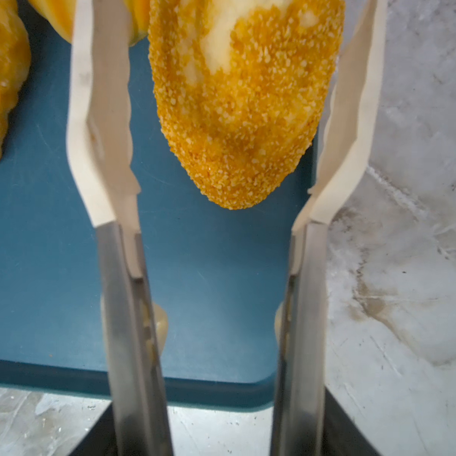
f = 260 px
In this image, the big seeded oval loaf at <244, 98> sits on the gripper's right.
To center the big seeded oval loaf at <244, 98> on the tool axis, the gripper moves 11mm right and 84mm up.
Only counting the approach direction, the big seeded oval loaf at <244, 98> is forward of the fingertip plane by 62mm.
